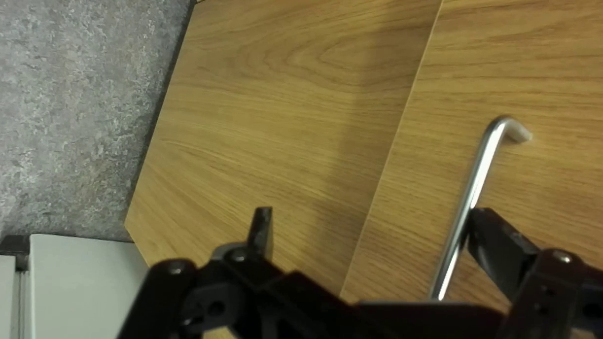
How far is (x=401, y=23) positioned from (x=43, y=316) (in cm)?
53.1

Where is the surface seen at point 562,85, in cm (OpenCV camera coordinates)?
(12.2, -3.9, 17.1)

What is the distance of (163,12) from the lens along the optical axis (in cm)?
74.5

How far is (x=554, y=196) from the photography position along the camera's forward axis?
0.162 metres

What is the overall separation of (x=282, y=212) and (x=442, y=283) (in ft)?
0.568

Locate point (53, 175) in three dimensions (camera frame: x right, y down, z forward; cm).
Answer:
(-47.9, 1.2, 69.3)

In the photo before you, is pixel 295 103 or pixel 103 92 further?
pixel 103 92

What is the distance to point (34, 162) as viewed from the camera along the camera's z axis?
2.209 feet

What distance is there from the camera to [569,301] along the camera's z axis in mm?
88

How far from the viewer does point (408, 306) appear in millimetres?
95

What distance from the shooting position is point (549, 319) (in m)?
0.082

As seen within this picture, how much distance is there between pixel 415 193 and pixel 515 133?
2.48 inches

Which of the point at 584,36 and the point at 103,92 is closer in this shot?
the point at 584,36

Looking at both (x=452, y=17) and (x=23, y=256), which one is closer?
(x=452, y=17)

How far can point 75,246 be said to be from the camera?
671 millimetres

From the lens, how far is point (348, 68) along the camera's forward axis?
0.979 feet

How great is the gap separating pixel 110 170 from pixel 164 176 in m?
0.250
